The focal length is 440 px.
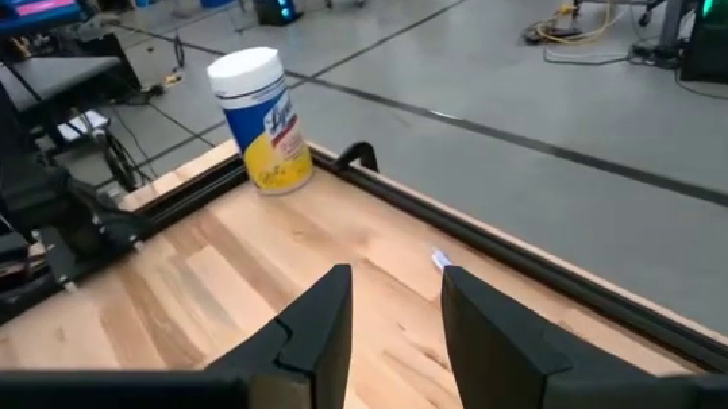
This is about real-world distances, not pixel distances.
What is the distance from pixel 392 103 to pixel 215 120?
132.5cm

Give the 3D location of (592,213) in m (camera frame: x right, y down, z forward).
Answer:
(0.905, 0.038, 1.757)

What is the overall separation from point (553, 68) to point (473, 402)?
315.6cm

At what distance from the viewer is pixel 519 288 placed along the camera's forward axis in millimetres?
489

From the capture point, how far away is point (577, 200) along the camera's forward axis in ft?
6.032

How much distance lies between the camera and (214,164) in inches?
32.58

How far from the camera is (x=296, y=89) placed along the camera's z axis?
342.4 centimetres

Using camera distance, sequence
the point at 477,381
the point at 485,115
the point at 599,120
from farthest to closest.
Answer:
the point at 485,115, the point at 599,120, the point at 477,381

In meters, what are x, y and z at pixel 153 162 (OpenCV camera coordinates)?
(-1.399, -0.277, 2.878)

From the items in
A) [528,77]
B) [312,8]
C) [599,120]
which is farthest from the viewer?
[312,8]

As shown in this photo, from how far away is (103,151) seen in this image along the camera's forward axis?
58.42 inches

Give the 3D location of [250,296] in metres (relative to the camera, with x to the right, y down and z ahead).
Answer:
(-0.146, 0.118, 0.558)

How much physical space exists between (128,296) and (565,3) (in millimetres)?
4131

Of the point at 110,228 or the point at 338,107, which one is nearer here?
the point at 110,228

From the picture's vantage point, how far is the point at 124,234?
26.58 inches

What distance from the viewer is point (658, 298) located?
139.9 centimetres

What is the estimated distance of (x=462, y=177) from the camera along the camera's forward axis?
83.76 inches

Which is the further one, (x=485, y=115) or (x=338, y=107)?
(x=338, y=107)

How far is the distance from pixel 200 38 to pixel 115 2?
1.761m

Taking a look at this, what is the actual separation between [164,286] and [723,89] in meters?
2.782

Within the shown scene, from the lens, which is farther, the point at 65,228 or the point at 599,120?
the point at 599,120

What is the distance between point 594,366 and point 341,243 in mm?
547

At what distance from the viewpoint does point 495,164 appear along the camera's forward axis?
2.155 metres
